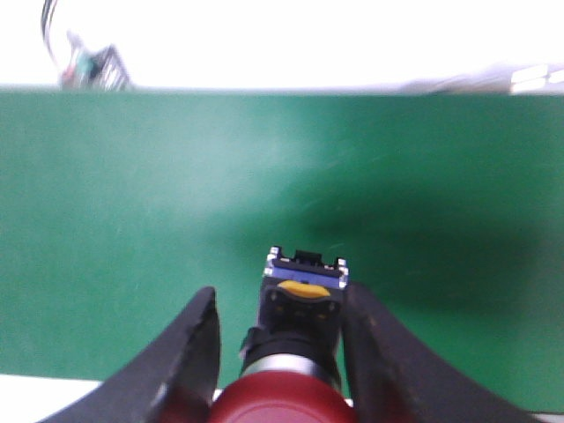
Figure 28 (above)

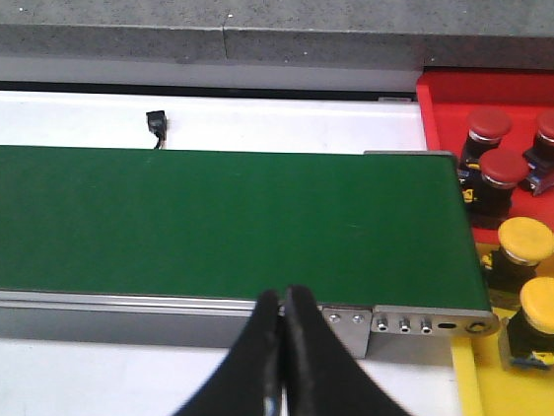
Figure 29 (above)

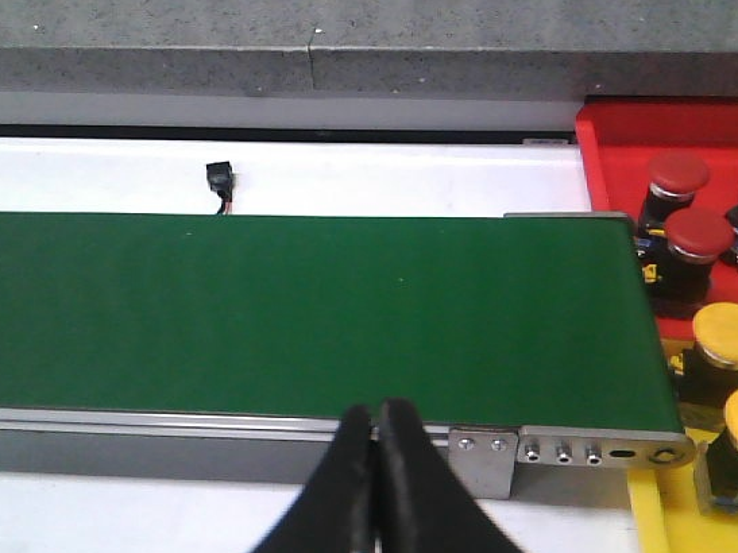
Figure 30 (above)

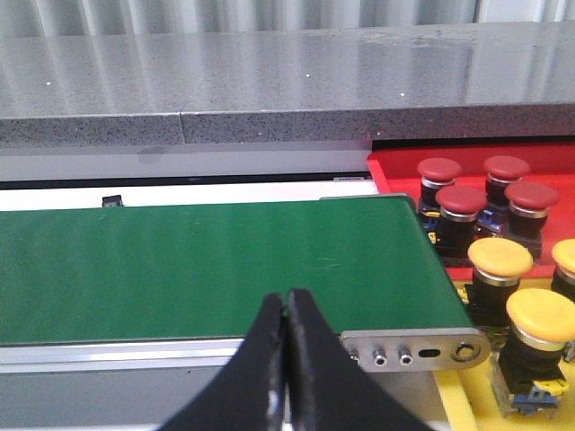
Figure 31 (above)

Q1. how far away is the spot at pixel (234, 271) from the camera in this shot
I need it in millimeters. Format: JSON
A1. {"value_mm": 294}

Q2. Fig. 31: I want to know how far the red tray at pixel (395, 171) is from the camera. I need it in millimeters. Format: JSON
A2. {"value_mm": 542}

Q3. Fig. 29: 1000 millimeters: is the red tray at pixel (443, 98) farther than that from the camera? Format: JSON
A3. {"value": false}

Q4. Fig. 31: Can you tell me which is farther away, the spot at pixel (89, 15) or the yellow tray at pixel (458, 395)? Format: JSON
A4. {"value": "spot at pixel (89, 15)"}

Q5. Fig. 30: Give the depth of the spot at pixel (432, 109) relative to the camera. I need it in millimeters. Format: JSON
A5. {"value_mm": 574}

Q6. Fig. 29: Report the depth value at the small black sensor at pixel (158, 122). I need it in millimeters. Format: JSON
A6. {"value_mm": 554}

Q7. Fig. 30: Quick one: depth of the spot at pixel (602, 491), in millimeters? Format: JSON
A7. {"value_mm": 363}

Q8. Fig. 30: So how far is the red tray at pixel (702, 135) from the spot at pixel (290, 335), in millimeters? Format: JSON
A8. {"value_mm": 395}

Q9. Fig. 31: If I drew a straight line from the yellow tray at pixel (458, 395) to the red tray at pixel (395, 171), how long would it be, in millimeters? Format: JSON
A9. {"value_mm": 327}

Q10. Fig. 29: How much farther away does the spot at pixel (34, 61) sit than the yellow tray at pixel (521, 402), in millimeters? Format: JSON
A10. {"value_mm": 261}

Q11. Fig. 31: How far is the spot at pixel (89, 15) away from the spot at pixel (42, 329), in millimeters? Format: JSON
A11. {"value_mm": 991}

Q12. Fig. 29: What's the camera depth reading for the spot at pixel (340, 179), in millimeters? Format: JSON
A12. {"value_mm": 398}

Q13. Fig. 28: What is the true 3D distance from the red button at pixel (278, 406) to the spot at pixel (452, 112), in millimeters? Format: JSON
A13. {"value_mm": 140}

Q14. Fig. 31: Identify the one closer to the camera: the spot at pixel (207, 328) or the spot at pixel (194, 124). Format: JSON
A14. {"value": "spot at pixel (207, 328)"}

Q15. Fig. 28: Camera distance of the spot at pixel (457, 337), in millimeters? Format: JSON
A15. {"value_mm": 205}

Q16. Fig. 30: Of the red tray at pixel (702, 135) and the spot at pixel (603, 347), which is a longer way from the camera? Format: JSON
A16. {"value": "red tray at pixel (702, 135)"}

